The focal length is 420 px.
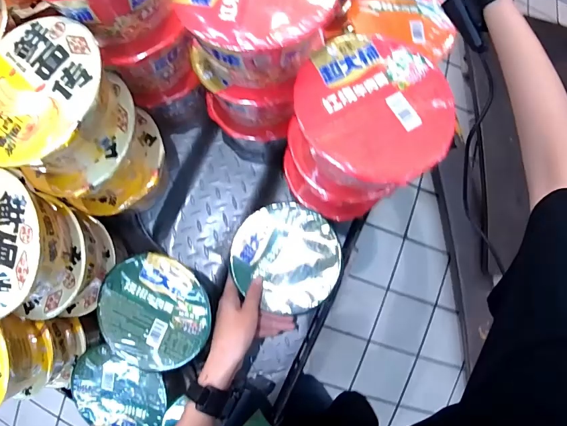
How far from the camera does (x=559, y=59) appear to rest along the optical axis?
153.2 centimetres

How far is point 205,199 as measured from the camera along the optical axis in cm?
61.5

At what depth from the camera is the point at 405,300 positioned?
151.7cm

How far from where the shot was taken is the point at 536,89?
30.3 centimetres

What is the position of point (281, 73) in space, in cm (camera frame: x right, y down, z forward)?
(-0.1, -13.4, 38.2)

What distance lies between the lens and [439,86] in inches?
13.99

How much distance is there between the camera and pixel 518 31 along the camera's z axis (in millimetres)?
314

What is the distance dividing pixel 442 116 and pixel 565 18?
2.217m

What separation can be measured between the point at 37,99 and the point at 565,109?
46.3 cm

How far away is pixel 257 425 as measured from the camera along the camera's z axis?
493 mm

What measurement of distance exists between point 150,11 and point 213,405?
0.428 m

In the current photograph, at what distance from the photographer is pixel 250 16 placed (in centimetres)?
32.1

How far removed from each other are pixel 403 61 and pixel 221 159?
342 millimetres

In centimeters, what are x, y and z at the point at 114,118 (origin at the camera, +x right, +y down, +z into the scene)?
(-17.4, -9.6, 39.3)

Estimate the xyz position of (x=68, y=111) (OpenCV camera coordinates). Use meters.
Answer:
(-0.176, -0.081, 0.298)

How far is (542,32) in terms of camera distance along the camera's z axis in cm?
161.3
